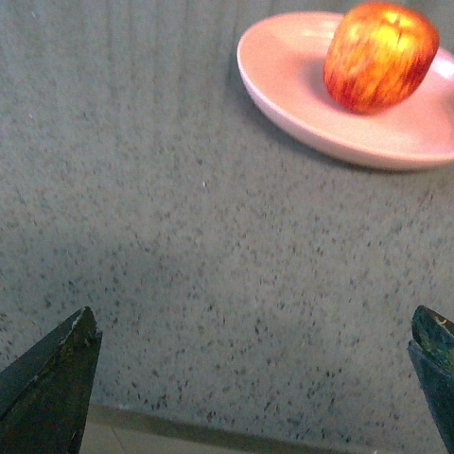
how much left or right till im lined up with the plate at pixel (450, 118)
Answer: About 0.174 m to the right, I think.
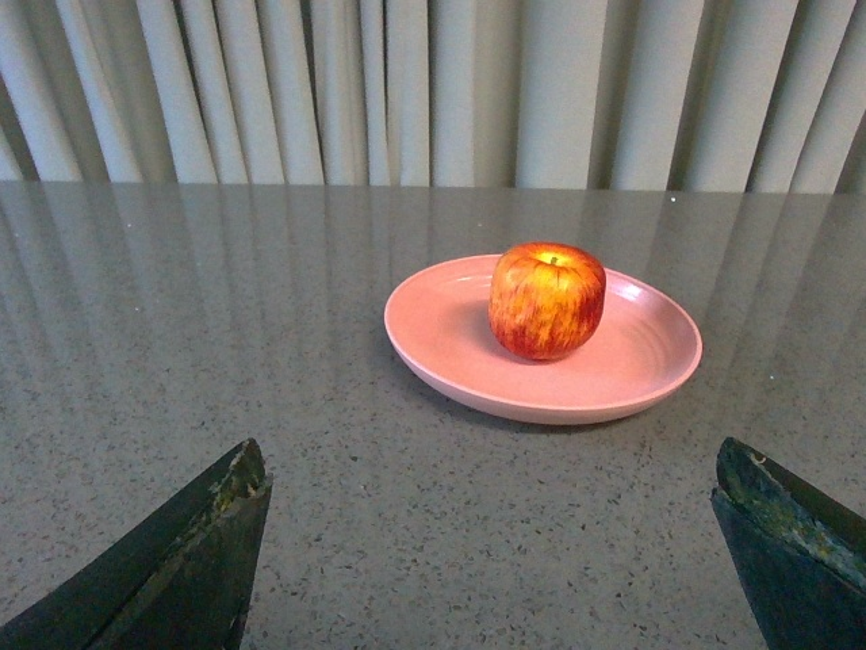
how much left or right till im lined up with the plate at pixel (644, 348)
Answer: About 0.127 m to the right, I think.
